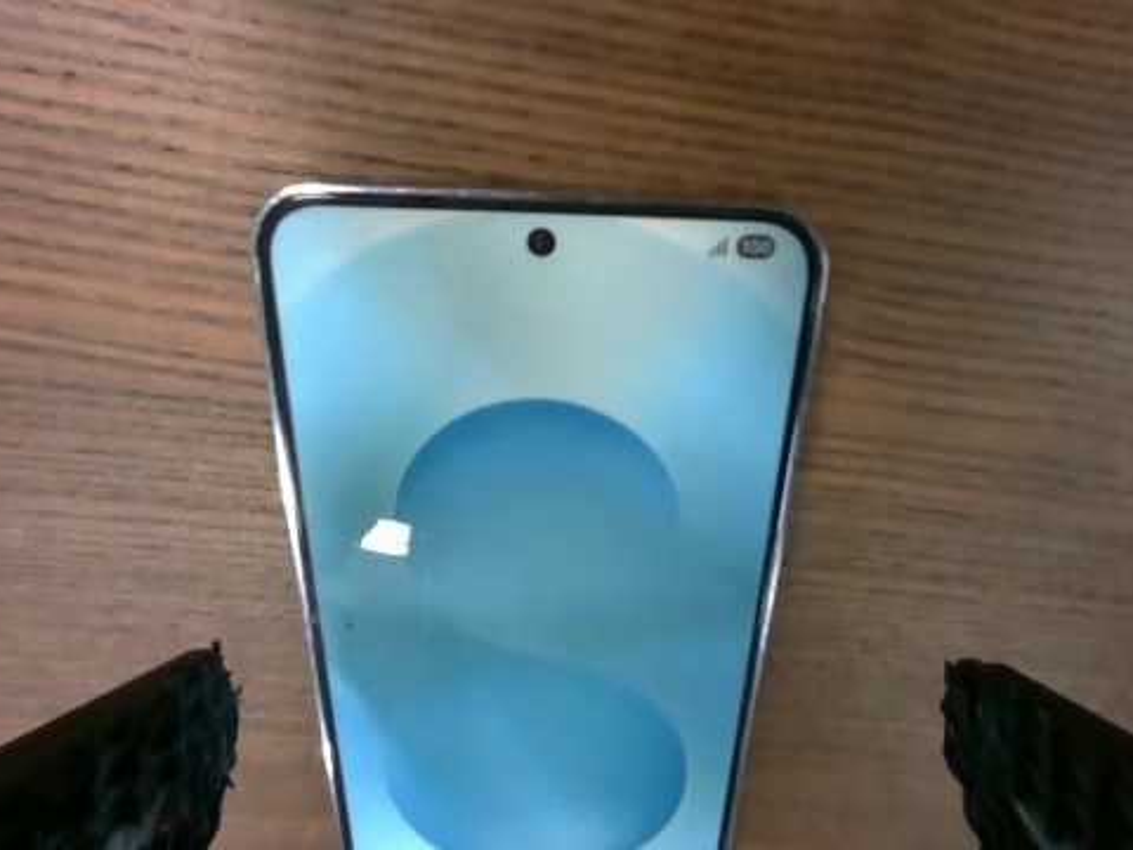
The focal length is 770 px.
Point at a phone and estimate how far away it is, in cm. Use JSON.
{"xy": [544, 350], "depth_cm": 9.9}
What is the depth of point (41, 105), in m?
0.09
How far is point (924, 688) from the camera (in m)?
0.14
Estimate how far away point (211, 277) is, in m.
0.10
